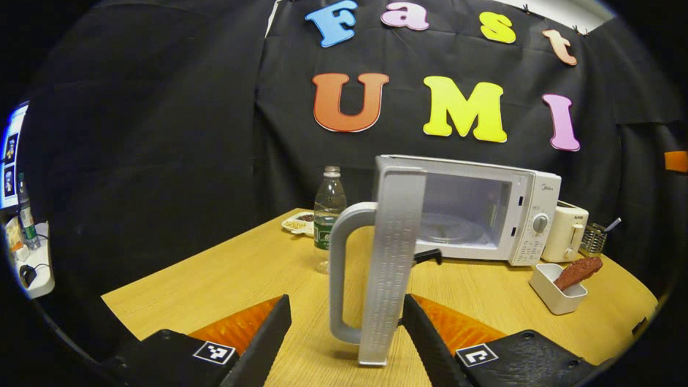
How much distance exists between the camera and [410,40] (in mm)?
763

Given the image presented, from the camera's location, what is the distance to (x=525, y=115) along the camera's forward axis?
2.201 feet

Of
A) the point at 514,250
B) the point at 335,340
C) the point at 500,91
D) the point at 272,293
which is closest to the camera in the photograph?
the point at 335,340

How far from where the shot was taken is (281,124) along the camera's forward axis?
0.866m

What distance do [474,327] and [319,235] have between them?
1.089ft

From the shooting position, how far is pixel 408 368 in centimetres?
18.0

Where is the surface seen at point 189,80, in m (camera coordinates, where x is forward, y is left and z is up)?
(0.595, 0.550, 0.450)

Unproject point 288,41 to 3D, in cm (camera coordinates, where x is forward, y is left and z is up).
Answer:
(82.8, 26.2, 78.6)

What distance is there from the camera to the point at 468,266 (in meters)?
0.437

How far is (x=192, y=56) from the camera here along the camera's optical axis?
566 mm

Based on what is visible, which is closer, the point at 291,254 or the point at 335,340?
the point at 335,340

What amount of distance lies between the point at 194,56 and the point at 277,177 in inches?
25.90

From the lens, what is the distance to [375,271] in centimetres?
14.7

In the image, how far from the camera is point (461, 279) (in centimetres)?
38.6

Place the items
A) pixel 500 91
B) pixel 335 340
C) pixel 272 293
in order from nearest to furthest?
pixel 335 340
pixel 272 293
pixel 500 91

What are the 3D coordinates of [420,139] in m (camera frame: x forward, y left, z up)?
(0.806, -0.279, 0.226)

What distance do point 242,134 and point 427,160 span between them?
70.9 centimetres

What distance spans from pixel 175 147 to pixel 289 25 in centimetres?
81.1

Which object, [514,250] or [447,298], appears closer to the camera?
[447,298]

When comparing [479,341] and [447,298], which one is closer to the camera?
[479,341]

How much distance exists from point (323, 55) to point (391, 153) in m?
0.560

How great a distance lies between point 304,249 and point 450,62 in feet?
3.103

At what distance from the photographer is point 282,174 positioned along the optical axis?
0.905m
